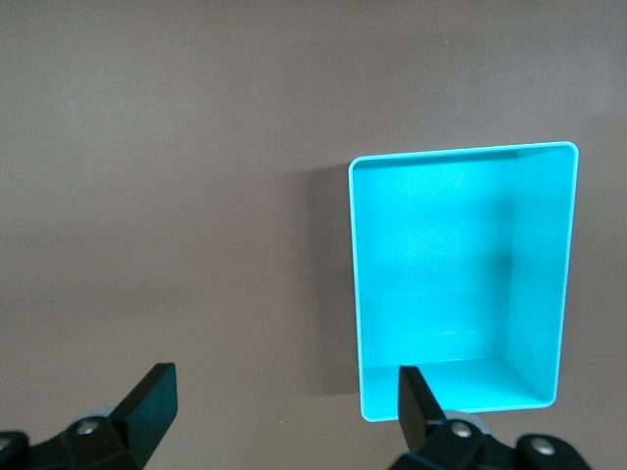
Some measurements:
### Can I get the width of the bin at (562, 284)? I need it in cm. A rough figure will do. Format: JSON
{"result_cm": 25}

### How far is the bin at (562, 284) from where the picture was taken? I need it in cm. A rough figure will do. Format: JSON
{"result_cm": 43}

